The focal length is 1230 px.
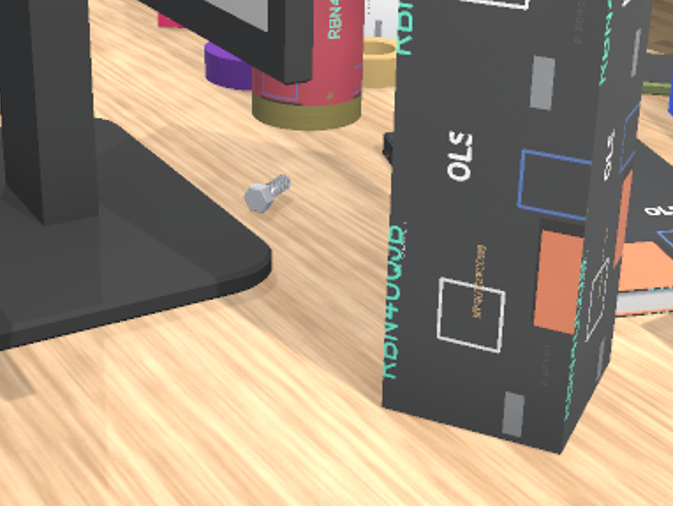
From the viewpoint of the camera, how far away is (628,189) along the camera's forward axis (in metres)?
0.435

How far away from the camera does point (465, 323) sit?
1.348 feet

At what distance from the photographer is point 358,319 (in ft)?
1.636

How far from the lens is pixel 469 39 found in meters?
0.371

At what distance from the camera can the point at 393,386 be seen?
43.4 cm

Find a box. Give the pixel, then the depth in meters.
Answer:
(518,81), 0.369 meters
